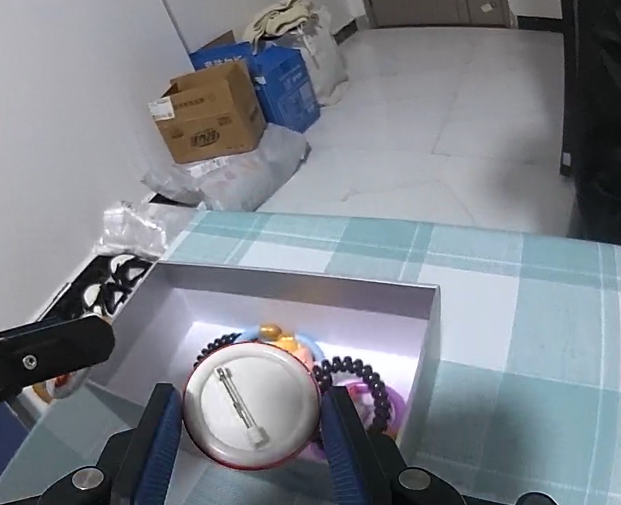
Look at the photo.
[request] what's the real distance the spot at (536, 163) to the spot at (28, 480)
Tell me briefly.
[reply] 1.216 m or so.
[request] From the spot at (583, 294), how far is the spot at (225, 19)? Tell me briefly.
[reply] About 1.529 m, straight-line.
[request] Please report the distance between the lens and the spot at (484, 288). Tell me briefly.
[reply] 0.266 m.
[request] delta depth the spot at (225, 19) vs the spot at (143, 243)? Tell me briefly.
[reply] Something like 0.327 m.
[request] Distance of the spot at (129, 52) from the lens? Tell me briefly.
[reply] About 1.066 m.
[request] Looking at this photo, what's the depth of the spot at (583, 294)? Answer in a sentence.
[reply] It's roughly 0.237 m from the lens.
